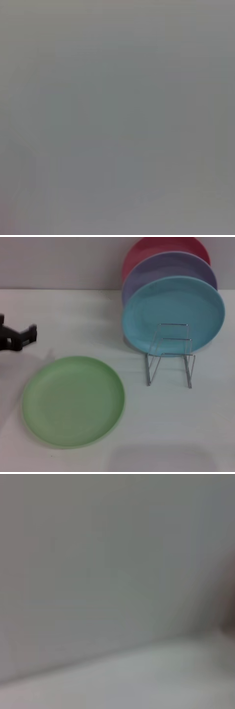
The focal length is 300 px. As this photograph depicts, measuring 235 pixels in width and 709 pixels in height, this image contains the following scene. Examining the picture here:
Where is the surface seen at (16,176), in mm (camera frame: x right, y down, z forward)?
(-138, 81, 401)

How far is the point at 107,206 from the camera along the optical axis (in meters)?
0.408

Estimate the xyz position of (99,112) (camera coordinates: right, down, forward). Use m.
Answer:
(-0.025, -0.007, 0.419)

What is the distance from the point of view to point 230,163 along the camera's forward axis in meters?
0.430

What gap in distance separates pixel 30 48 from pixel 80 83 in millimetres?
87

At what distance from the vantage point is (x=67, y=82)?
41.9cm

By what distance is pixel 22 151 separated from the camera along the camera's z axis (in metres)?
0.405

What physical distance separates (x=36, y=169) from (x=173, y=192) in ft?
0.631

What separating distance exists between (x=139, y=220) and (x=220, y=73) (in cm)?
23.8

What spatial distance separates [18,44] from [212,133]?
0.303m

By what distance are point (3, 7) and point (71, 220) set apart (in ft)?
1.034

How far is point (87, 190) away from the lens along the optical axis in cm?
40.7

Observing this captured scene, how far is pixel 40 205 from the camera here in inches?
15.73

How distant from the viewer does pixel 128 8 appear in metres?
0.435

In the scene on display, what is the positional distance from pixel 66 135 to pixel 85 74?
0.091 m

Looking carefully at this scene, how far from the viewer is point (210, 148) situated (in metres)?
0.429

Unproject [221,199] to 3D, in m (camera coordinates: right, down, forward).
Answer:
(0.145, 0.116, 0.425)

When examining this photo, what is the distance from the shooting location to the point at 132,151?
1.373 feet
